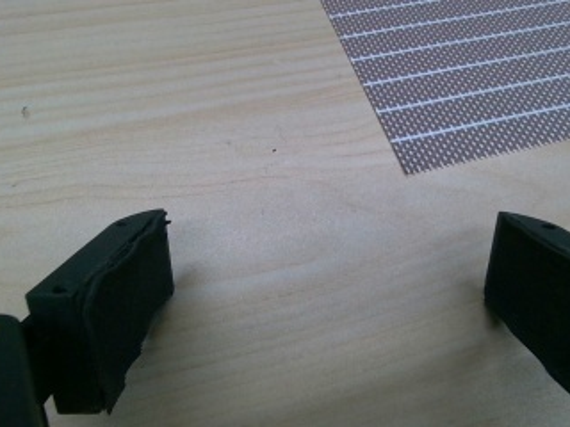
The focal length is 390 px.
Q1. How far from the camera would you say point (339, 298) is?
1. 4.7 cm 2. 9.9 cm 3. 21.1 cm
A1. 2. 9.9 cm

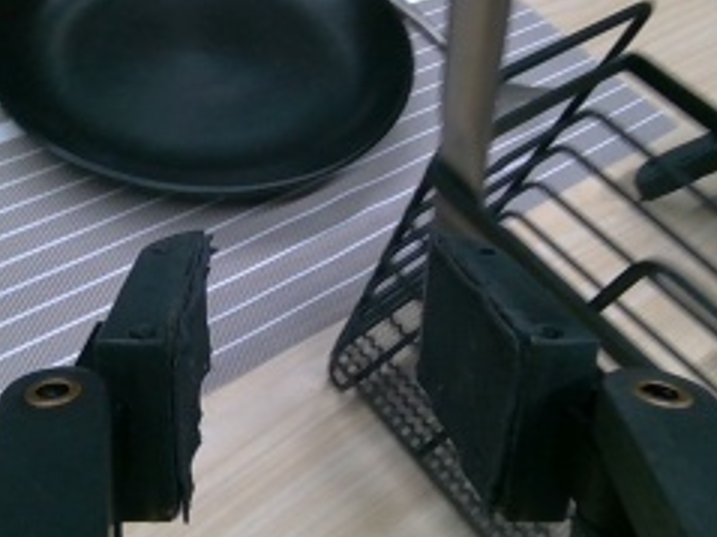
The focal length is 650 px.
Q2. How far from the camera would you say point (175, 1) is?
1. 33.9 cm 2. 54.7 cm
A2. 1. 33.9 cm

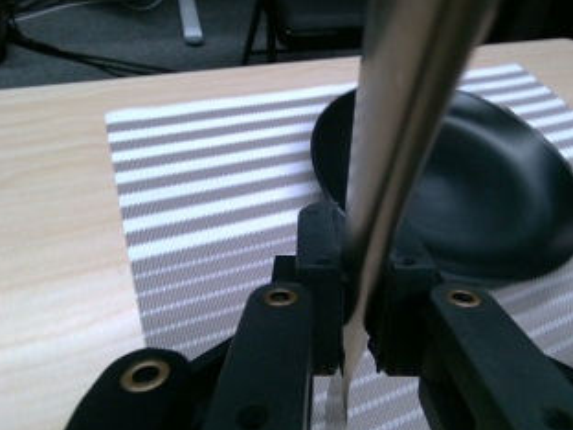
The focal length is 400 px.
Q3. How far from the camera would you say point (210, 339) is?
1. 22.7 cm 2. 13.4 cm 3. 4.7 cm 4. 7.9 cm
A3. 1. 22.7 cm

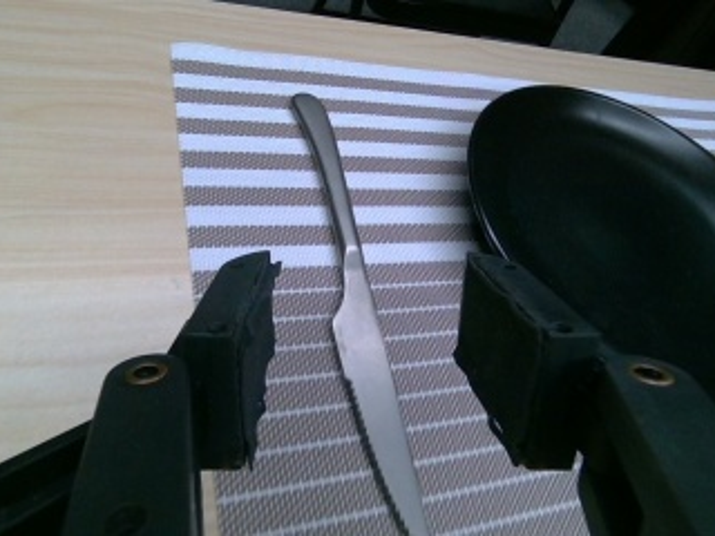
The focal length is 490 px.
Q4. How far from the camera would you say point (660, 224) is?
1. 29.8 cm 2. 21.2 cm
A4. 1. 29.8 cm

